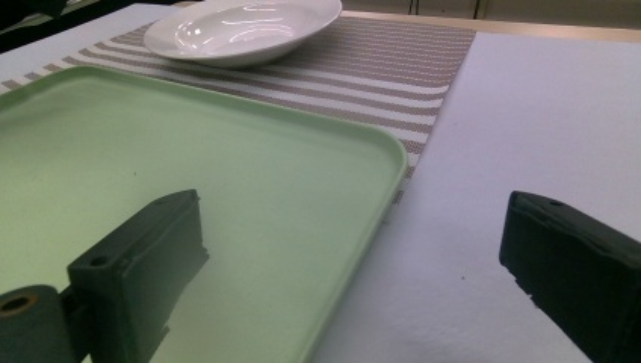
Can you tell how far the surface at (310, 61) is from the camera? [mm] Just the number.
327

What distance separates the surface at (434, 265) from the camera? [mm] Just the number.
160

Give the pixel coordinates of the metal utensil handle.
Can't see any metal utensil handle

